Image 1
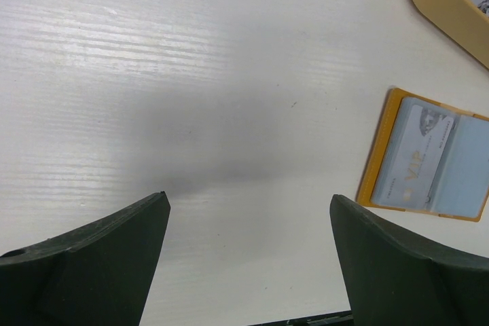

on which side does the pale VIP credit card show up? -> right
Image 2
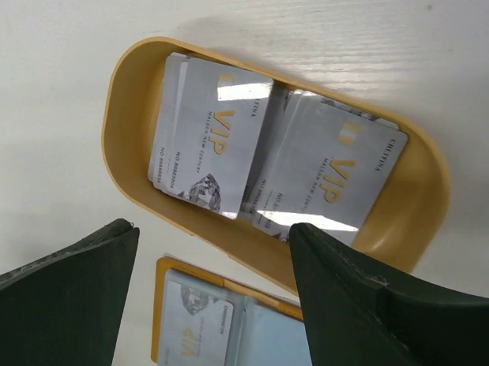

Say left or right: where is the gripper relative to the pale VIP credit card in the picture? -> left
